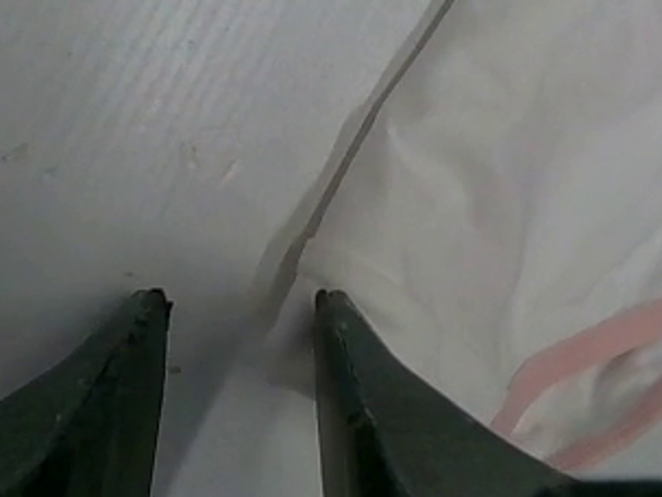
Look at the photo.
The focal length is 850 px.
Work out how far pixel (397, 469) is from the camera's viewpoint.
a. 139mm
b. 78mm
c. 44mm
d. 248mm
b
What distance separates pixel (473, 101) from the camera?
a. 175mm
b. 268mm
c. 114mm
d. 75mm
a
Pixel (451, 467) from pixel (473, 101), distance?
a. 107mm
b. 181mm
a
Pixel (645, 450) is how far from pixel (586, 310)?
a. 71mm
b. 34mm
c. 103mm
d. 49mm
d
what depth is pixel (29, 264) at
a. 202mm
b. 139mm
b
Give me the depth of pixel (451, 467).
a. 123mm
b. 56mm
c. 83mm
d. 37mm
c
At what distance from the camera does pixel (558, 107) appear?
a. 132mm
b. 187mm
b
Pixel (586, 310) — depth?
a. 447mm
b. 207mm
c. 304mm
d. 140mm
b
